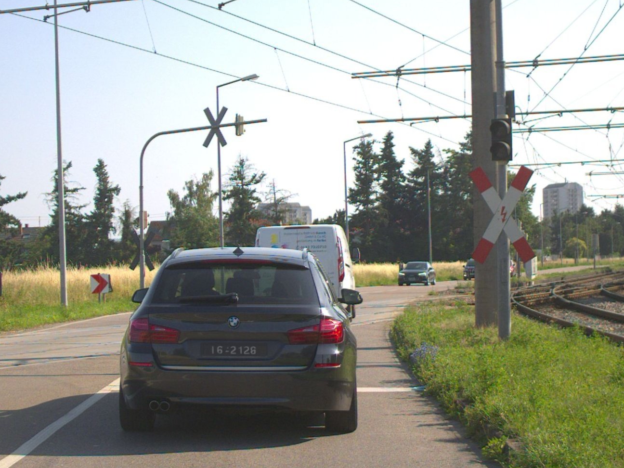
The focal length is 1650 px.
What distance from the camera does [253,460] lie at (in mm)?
11535

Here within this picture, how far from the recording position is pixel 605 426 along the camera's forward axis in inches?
401

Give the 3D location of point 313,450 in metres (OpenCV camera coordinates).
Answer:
(0.01, 1.57, 11.98)

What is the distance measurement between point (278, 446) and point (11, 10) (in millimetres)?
19152

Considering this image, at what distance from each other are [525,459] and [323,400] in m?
2.29

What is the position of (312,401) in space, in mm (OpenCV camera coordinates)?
(5, 1190, 11782)

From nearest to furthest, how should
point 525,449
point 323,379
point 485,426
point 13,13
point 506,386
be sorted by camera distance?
point 525,449 < point 323,379 < point 485,426 < point 506,386 < point 13,13

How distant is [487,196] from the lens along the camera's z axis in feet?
81.3

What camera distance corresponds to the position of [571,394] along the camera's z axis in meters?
13.8

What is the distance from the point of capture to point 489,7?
81.3 feet

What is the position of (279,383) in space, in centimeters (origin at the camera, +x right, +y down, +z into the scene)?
(-23, 105, 1176)

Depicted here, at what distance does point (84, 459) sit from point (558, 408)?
342 centimetres

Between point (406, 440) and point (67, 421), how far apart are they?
9.88ft

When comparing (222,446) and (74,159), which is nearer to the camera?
(222,446)

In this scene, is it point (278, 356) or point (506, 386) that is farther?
point (506, 386)

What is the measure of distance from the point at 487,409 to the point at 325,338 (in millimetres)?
1918

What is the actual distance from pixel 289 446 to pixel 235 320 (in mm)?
1049

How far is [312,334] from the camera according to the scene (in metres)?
11.8

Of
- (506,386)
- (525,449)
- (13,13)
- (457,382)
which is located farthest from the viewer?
(13,13)

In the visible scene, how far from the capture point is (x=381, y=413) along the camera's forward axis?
48.2 ft

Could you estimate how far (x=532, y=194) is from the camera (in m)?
21.2

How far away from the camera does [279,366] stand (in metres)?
11.8

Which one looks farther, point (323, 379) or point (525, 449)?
point (323, 379)
